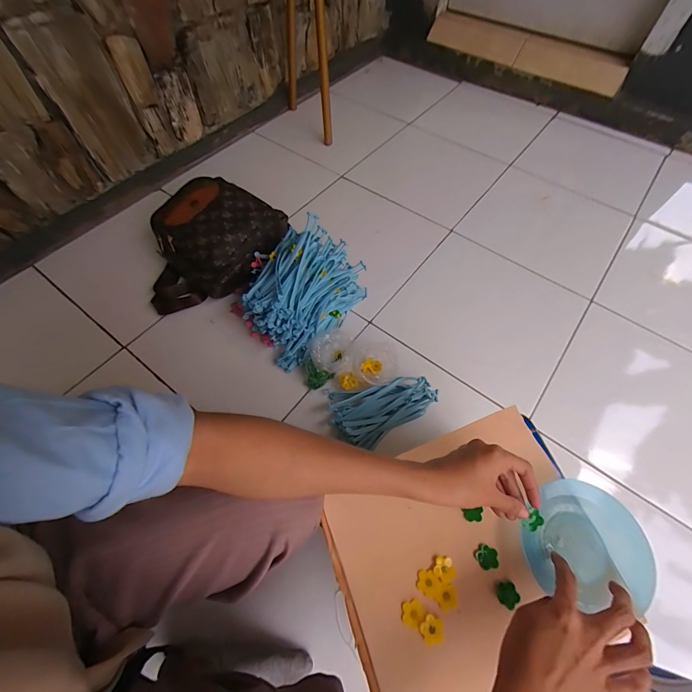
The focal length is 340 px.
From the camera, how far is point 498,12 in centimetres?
122.4

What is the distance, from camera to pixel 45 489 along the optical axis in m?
0.188

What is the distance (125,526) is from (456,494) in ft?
1.004

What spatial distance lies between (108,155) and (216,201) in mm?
378

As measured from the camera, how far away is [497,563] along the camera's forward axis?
36.1 cm

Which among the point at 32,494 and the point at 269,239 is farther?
the point at 269,239

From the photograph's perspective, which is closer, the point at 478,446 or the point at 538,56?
the point at 478,446

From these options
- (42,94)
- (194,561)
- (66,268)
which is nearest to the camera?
(194,561)

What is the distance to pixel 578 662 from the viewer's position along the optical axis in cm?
26.8

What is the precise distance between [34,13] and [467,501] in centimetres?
109.5

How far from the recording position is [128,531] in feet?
1.026

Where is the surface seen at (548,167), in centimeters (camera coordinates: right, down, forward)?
(66.5, -58.5, 111.7)

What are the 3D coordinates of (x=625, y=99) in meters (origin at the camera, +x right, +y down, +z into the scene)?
(0.920, -0.811, 1.120)

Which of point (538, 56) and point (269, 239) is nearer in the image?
point (269, 239)

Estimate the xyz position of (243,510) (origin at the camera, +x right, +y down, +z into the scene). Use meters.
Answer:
(-0.090, 0.143, 0.296)

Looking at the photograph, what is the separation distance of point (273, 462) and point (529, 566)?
0.299 m

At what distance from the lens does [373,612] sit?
347 mm

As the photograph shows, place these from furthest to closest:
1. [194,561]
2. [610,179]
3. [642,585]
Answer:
1. [610,179]
2. [642,585]
3. [194,561]

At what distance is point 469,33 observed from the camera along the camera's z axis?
1275mm

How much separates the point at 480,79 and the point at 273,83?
0.775 m

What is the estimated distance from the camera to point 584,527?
0.376 metres

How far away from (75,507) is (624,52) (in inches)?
71.13

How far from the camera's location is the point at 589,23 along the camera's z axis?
115.6 cm
